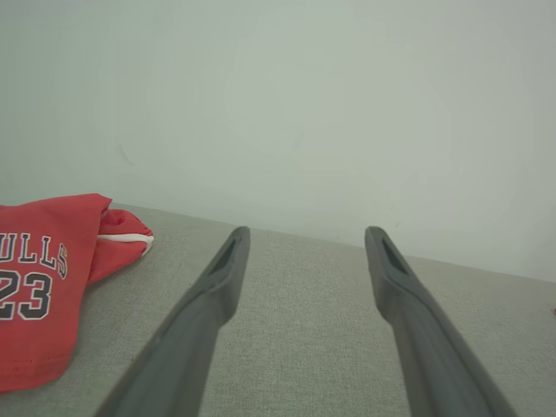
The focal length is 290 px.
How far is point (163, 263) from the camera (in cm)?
31.7
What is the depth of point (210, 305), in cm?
7.5
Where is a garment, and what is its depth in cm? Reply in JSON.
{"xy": [15, 257], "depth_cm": 18.2}
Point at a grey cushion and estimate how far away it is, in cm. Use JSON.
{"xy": [306, 369], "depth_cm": 24.2}
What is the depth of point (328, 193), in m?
0.592
